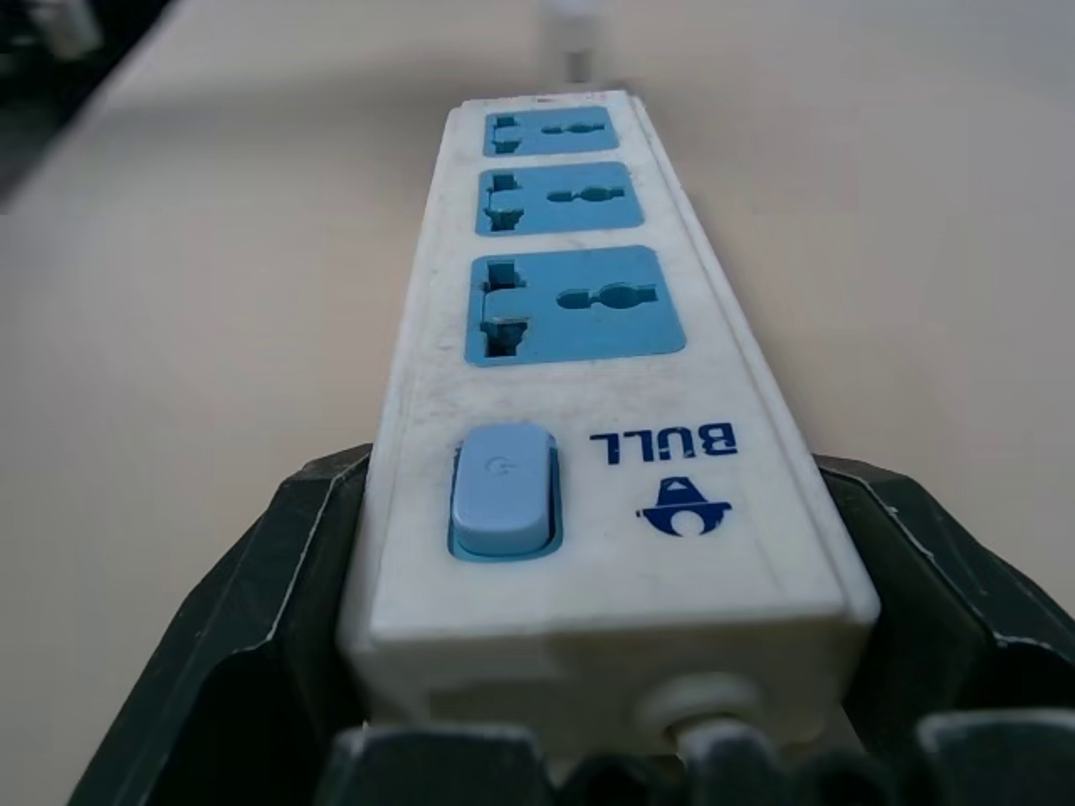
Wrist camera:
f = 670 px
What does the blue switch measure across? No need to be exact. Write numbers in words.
Eleven millimetres
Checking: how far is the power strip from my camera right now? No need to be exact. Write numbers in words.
Sixty-nine millimetres
